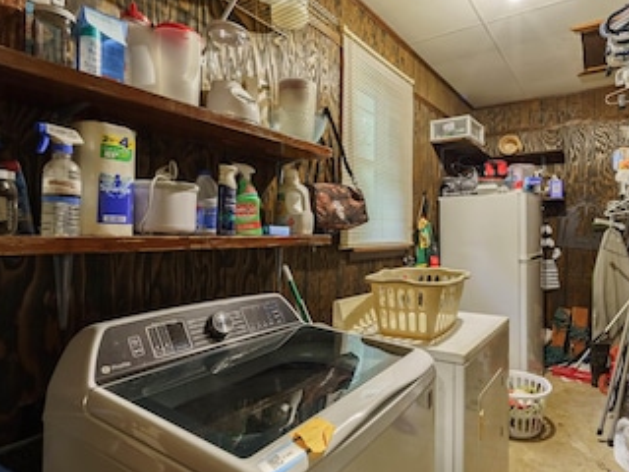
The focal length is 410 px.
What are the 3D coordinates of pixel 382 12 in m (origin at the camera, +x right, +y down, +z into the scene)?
(0.45, -1.33, 2.36)

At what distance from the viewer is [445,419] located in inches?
53.7

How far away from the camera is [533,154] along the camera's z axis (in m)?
3.55

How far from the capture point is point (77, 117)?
120cm

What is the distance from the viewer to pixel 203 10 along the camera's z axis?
1498 mm

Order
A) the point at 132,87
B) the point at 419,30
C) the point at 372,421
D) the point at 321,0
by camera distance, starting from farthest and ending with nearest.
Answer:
the point at 419,30 > the point at 321,0 > the point at 132,87 > the point at 372,421

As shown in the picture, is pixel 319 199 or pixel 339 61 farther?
pixel 339 61

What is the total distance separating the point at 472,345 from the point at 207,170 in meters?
1.12

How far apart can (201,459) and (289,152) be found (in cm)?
110

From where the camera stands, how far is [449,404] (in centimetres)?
136

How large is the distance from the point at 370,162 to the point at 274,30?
897mm

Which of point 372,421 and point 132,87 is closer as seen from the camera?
point 372,421

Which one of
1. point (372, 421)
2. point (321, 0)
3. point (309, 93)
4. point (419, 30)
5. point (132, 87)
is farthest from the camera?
point (419, 30)

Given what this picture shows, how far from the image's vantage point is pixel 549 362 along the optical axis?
3218 mm

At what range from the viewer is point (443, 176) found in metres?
3.47

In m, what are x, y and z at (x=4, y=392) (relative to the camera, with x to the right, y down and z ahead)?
(-0.67, 0.36, 1.13)

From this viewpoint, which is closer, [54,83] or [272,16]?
[54,83]

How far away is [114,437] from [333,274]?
1.33m

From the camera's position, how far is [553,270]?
3.29 metres

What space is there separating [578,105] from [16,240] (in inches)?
158

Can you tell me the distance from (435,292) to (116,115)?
1149mm

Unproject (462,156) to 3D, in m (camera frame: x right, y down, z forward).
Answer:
(1.52, -0.78, 3.73)

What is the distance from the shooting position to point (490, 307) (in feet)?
9.80
